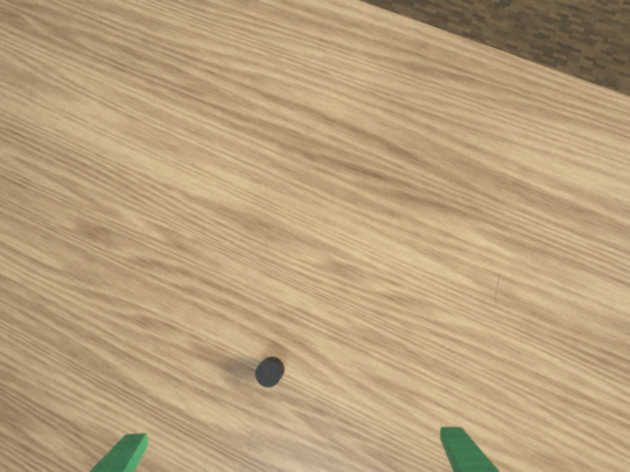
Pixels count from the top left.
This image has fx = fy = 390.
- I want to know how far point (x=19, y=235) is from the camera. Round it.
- 26 centimeters
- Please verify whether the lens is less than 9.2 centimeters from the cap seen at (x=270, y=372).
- no
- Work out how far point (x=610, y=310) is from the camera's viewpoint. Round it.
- 22 centimeters
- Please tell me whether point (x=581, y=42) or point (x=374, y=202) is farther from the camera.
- point (x=581, y=42)
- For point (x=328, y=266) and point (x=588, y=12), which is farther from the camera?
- point (x=588, y=12)
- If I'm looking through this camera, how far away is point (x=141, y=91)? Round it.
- 26 centimeters
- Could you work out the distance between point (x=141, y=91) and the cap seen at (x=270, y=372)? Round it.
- 20 centimeters
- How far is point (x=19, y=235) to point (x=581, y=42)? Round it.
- 108 centimeters
